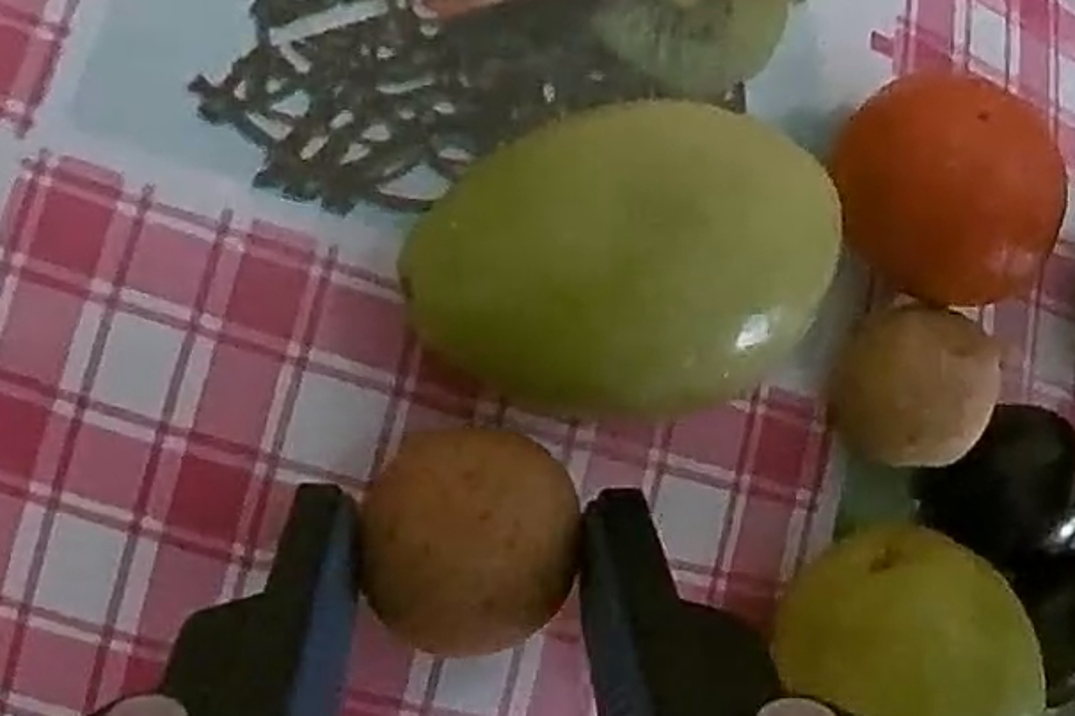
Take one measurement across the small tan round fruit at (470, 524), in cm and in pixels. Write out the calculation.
True span ≈ 2.6 cm
Edges: (470, 425), (470, 658)
Span in pixels = 658 - 425 = 233 px
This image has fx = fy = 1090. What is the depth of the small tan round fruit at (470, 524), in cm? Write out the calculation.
Depth = focal length · true span / span in pixels = 1090 · 2.6 / 233 = 12.2 cm
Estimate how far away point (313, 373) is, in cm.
13.6
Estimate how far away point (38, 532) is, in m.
0.122
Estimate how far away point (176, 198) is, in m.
0.135
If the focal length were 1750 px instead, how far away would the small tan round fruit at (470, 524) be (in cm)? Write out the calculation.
Depth = focal length · true span / span in pixels = 1750 · 2.6 / 233 = 19.5 cm
